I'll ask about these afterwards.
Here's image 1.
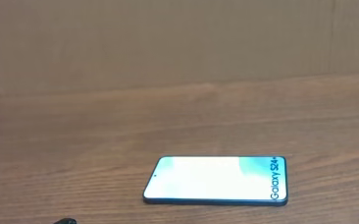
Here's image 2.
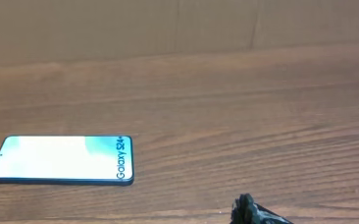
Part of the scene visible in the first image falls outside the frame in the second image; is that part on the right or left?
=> left
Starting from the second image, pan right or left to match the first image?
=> left
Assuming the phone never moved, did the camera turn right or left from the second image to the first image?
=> left
